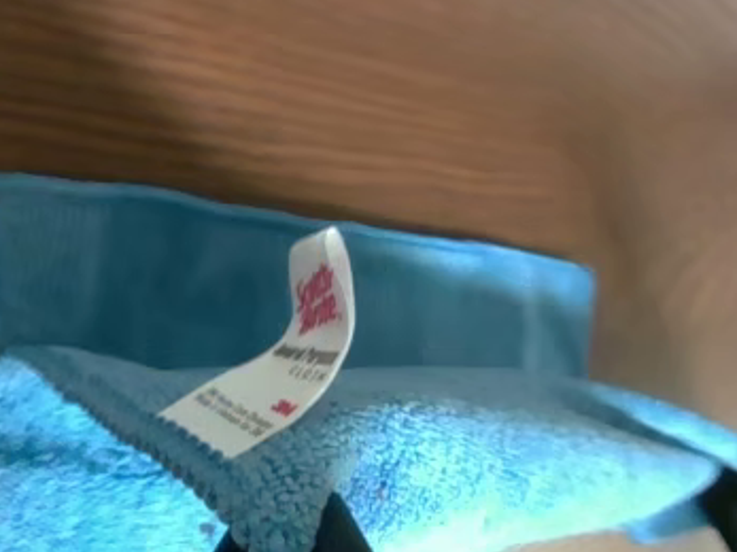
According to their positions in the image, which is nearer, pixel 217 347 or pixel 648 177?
pixel 217 347

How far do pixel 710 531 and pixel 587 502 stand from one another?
0.341 meters

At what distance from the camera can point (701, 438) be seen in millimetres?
290

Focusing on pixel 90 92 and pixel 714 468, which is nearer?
pixel 90 92

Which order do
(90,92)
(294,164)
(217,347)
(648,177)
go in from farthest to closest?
(648,177) > (294,164) > (217,347) > (90,92)

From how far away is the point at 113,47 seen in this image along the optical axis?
0.191 meters

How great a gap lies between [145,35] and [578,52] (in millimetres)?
278

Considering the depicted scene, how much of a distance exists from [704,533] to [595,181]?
10.58 inches

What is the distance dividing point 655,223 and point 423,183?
0.235 meters

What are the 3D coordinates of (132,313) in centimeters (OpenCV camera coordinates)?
(-6.7, 1.1, 18.8)

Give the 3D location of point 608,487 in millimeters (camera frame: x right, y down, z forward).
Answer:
(78, 70, 236)

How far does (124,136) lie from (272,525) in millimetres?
147

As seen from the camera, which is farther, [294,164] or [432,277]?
[432,277]

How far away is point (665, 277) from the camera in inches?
18.58

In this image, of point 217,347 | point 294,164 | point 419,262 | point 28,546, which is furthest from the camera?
point 419,262

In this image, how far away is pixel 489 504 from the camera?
20.0 centimetres

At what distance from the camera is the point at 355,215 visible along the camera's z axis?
26.2 cm

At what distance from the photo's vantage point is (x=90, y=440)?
171 mm

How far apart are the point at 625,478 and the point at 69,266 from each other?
0.192m

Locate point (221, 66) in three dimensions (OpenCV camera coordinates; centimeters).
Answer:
(-4.8, -6.8, 21.9)

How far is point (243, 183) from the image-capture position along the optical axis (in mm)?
223

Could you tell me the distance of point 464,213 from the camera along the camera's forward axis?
31.2 centimetres

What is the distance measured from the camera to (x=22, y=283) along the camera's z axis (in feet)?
0.546
